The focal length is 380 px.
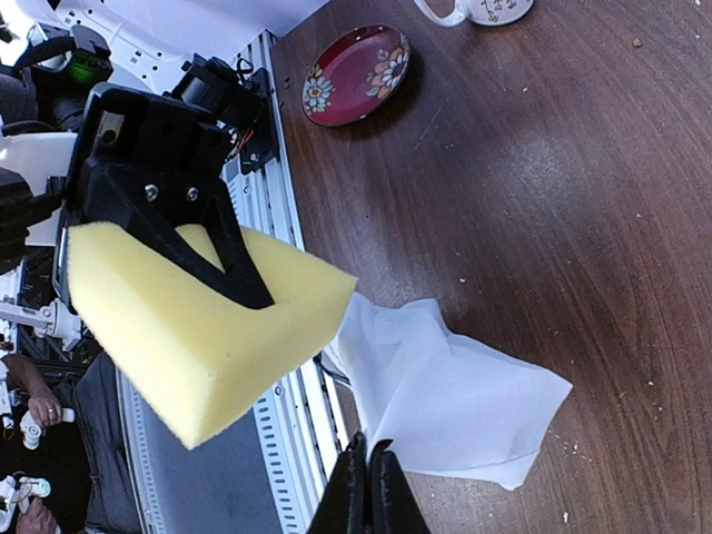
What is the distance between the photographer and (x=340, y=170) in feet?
1.380

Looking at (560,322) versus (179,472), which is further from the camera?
(179,472)

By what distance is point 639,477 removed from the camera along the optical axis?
0.660 feet

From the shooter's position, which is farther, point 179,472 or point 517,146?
point 179,472

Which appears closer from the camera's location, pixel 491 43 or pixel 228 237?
pixel 228 237

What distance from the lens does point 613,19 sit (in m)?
0.268

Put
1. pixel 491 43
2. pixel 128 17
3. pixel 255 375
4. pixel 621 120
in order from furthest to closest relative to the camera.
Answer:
pixel 128 17
pixel 491 43
pixel 621 120
pixel 255 375

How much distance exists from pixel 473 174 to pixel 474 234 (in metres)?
0.058

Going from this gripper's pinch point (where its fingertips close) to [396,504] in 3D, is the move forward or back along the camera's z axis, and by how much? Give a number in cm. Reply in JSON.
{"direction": "back", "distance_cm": 2.7}

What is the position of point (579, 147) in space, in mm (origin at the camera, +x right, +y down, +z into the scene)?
(188, -101, 279)

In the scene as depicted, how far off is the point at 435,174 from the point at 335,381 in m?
0.226

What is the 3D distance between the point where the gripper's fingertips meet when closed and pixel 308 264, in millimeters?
82

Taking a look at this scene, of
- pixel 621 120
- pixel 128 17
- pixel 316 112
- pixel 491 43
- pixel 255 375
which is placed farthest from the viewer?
pixel 128 17

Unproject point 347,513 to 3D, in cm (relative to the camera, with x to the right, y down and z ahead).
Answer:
(-0.3, 4.9, 6.3)

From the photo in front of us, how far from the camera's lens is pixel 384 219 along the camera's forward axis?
0.375 m

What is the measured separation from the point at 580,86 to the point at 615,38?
0.076m

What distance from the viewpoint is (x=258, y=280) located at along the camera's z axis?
0.409 ft

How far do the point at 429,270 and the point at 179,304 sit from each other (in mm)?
273

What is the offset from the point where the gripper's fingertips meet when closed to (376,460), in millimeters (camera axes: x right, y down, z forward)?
(2, -7, -8)

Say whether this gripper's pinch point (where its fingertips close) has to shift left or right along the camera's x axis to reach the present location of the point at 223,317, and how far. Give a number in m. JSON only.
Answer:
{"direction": "left", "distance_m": 0.037}

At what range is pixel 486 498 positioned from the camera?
264mm

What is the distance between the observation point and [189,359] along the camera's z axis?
77 mm

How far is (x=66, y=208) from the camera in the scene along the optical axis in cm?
12.2

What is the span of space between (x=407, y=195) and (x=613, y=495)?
0.329 metres

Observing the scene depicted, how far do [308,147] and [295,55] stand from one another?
0.648ft

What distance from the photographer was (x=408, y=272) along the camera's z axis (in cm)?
34.9

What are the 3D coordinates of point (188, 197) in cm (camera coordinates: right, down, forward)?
(-7.0, -2.7, 14.1)
